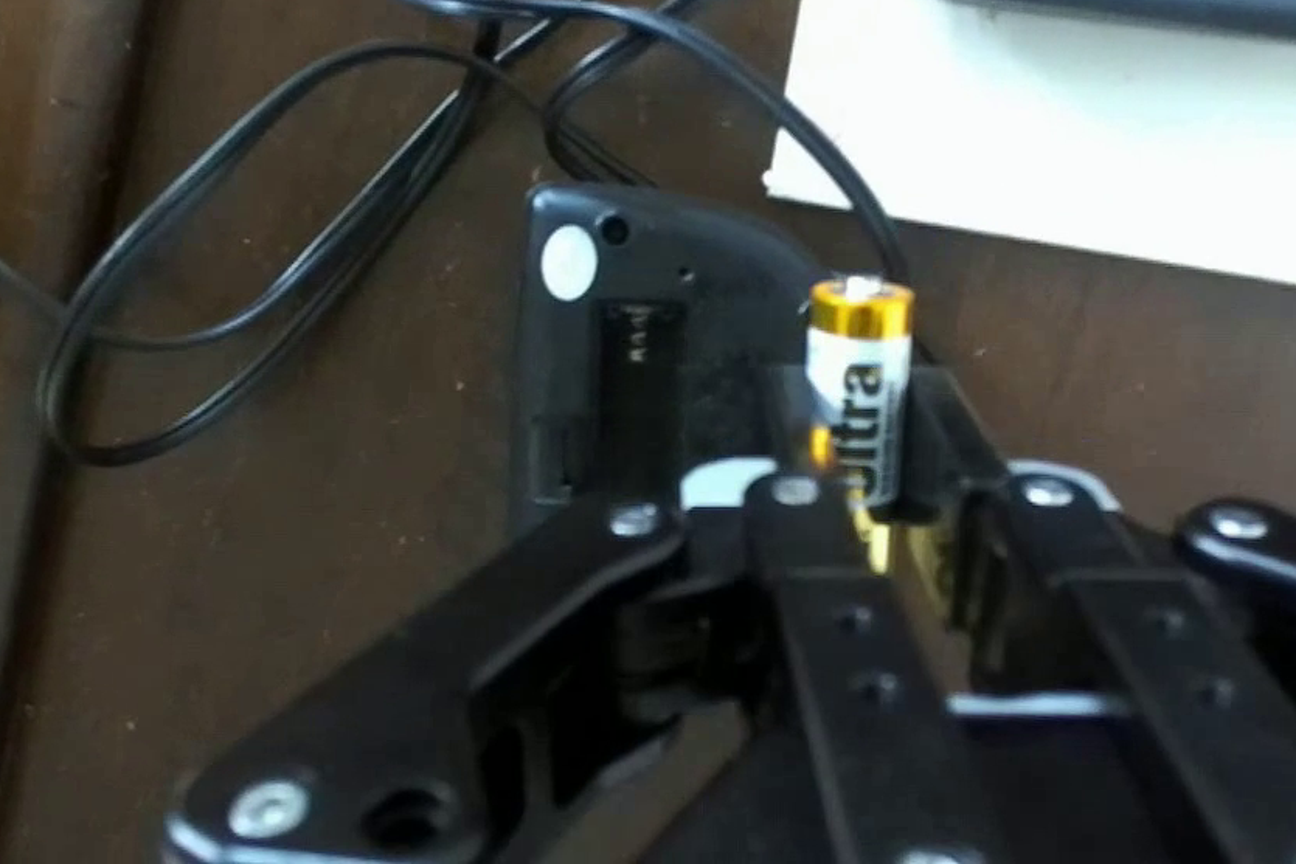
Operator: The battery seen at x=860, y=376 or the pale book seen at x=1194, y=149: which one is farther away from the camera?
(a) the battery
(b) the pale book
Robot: b
